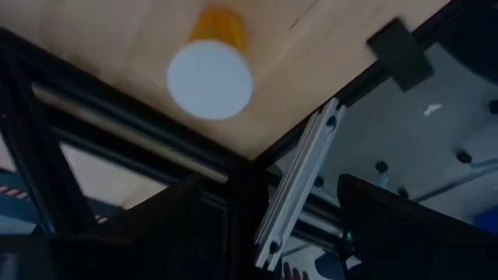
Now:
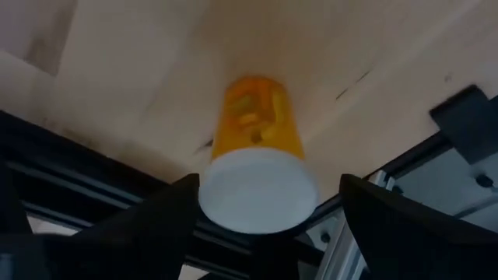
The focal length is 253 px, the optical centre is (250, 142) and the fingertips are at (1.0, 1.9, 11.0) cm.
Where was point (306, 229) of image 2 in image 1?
[275, 161]
